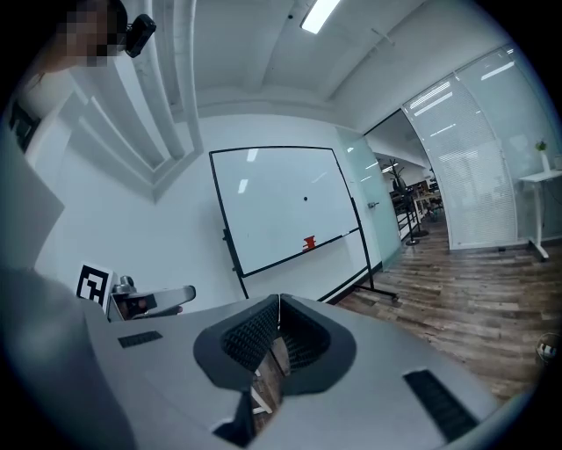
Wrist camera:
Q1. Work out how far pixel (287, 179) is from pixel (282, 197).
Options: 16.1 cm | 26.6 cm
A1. 16.1 cm

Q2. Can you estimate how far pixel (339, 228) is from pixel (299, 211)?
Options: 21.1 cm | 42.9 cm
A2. 42.9 cm

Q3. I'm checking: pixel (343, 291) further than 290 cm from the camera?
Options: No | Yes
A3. No

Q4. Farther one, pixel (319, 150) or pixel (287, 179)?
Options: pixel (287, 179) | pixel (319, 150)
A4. pixel (319, 150)

